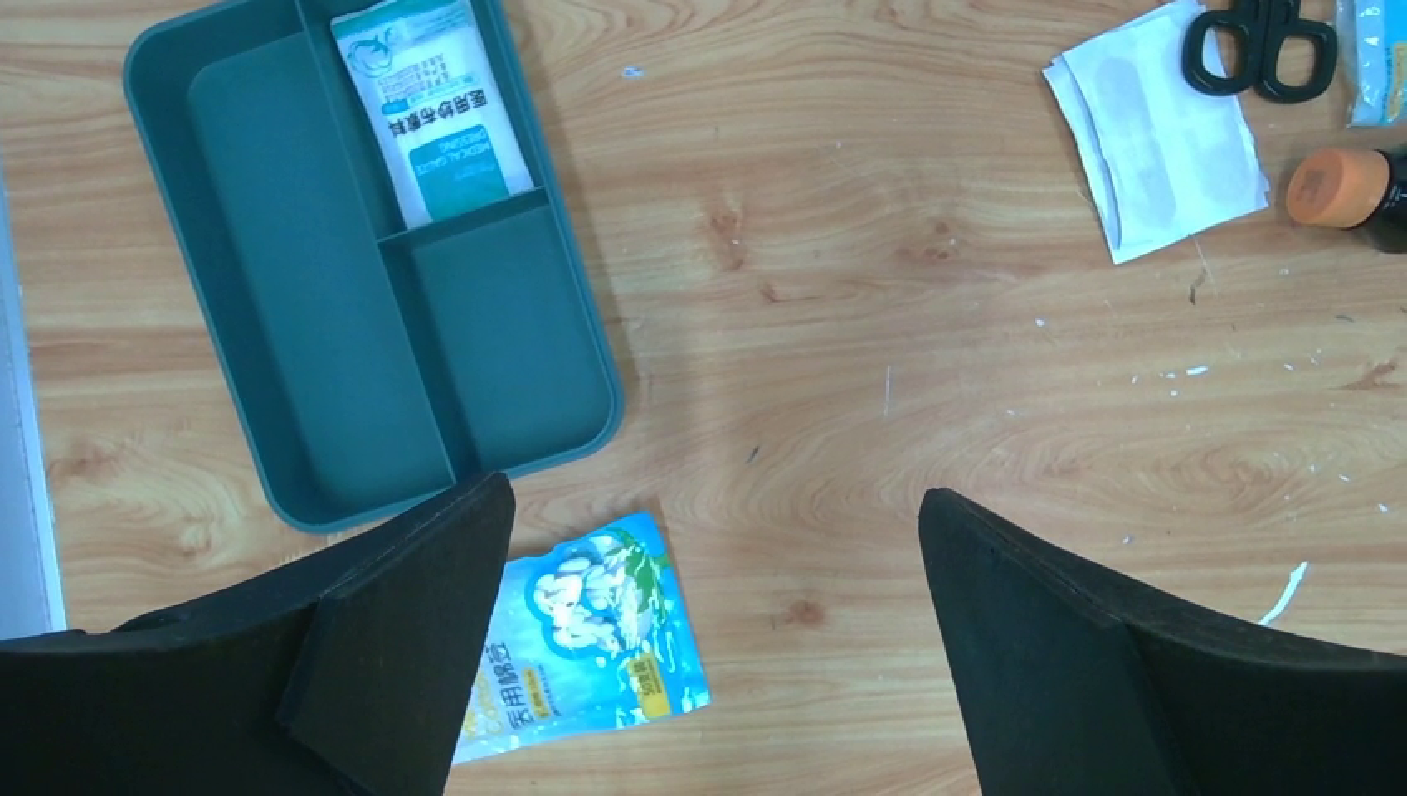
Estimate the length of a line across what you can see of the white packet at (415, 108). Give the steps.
Actual size ~ 5.5 cm
Opposite edges: (372, 125), (492, 81)
Size in the image = sqrt((492 - 372)**2 + (125 - 81)**2) = 128 px
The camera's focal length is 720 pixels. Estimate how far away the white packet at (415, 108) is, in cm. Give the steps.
Distance = focal length * actual size / size in the image = 720 * 5.5 / 128 = 30.9 cm
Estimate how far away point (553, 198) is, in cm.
28.0
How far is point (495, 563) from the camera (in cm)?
14.0
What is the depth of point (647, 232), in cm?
30.9
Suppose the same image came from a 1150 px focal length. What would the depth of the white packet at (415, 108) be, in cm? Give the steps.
Distance = focal length * actual size / size in the image = 1150 * 5.5 / 128 = 49.4 cm
